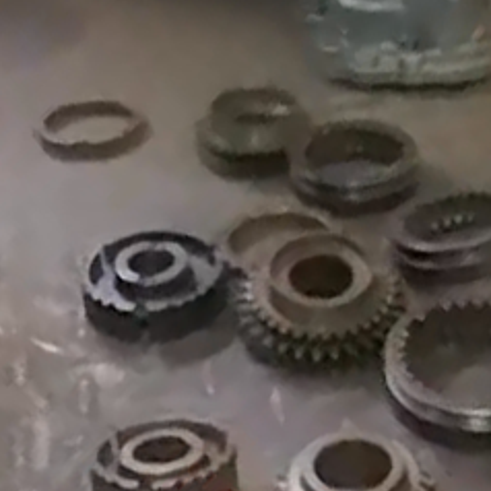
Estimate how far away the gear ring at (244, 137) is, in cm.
75.3
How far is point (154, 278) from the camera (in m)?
0.634
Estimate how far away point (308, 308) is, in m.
0.602
